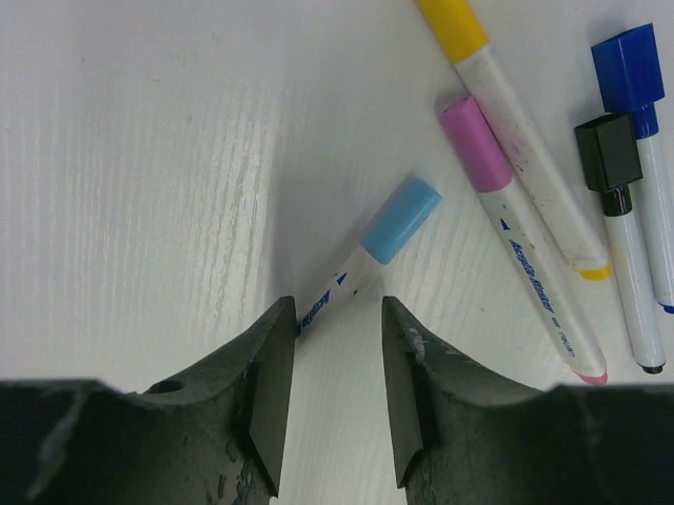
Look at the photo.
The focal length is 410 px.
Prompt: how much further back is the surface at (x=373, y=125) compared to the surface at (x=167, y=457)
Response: ~8.8 centimetres

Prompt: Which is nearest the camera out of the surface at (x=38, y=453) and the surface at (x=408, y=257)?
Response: the surface at (x=38, y=453)

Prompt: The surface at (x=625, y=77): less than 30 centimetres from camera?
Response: yes

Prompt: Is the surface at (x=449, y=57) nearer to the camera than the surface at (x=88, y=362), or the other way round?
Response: the surface at (x=449, y=57)

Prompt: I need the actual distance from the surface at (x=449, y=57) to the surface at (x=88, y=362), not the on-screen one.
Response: ~17.1 centimetres

